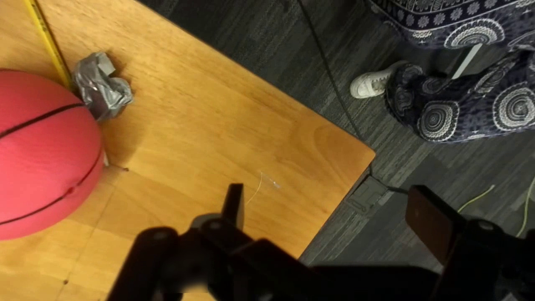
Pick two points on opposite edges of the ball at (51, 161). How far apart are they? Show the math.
Actual size ≈ 10.1 cm
Endpoints: (51, 81), (51, 225)
Apparent size = 225 − 81 = 144 px
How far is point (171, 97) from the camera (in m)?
0.285
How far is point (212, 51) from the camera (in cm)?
27.7
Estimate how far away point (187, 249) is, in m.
0.111
